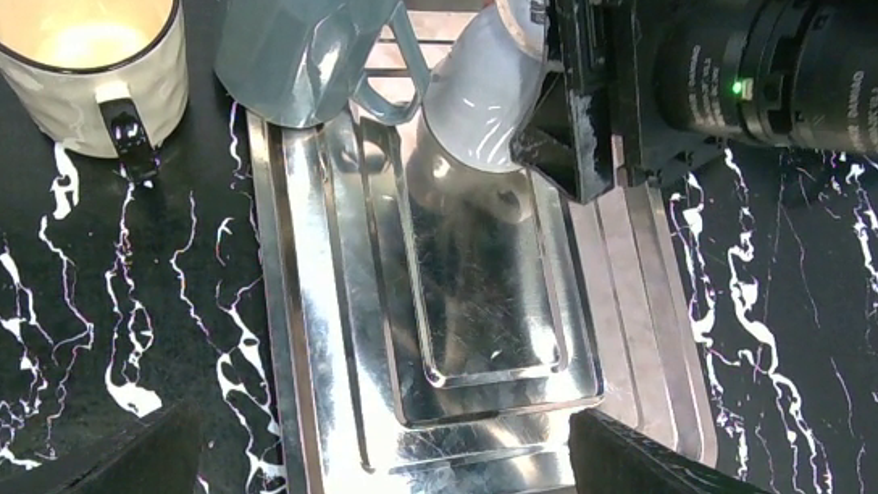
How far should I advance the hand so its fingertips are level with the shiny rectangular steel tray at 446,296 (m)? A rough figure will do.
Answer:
About 0.18 meters.
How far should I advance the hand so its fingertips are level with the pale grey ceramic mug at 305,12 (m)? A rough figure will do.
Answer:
About 0.21 meters.
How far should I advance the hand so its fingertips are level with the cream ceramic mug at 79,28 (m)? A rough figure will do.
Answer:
About 0.26 meters.
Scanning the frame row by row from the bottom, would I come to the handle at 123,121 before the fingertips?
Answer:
No.
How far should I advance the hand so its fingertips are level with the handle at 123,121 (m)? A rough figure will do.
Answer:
About 0.16 meters.
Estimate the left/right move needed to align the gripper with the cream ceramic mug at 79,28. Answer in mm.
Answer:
Something like 169 millimeters left.
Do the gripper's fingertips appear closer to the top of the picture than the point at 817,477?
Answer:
Yes.
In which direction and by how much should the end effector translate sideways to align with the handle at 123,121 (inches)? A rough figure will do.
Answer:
Something like 5 inches left.
